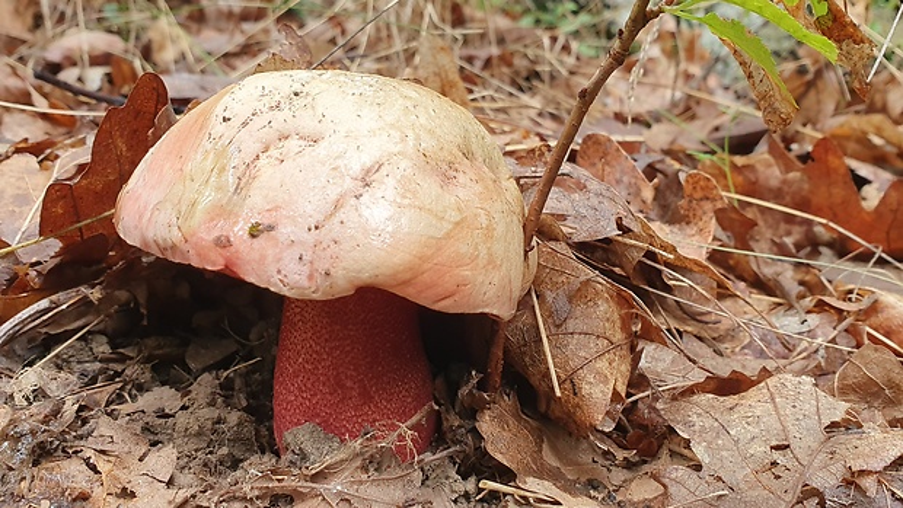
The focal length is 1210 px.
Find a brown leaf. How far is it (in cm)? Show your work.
Position in the image: (576, 341)
Edges: (560, 243), (590, 433)
Apparent size = √((590 - 560)² + (433 - 243)²) = 192 px
True size ≈ 6.9 cm
Depth = focal length · true size / apparent size = 1210 · 6.9 / 192 = 43.5 cm
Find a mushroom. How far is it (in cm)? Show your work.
Position in the image: (338, 230)
Edges: (187, 117), (507, 318)
Apparent size = √((507 - 187)² + (318 - 117)²) = 378 px
True size ≈ 11.5 cm
Depth = focal length · true size / apparent size = 1210 · 11.5 / 378 = 36.8 cm
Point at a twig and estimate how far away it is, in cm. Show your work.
Position in the image: (545, 344)
Edges: (530, 287), (560, 398)
Apparent size = √((560 - 530)² + (398 - 287)²) = 115 px
True size ≈ 4.1 cm
Depth = focal length · true size / apparent size = 1210 · 4.1 / 115 = 43.1 cm
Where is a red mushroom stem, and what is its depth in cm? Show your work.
Position in the image: (353, 368)
Edges: (280, 336), (430, 402)
Apparent size = √((430 - 280)² + (402 - 336)²) = 164 px
True size ≈ 5.6 cm
Depth = focal length · true size / apparent size = 1210 · 5.6 / 164 = 41.3 cm
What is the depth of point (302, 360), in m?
0.42
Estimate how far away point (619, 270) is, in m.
0.48
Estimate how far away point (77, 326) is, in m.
0.46
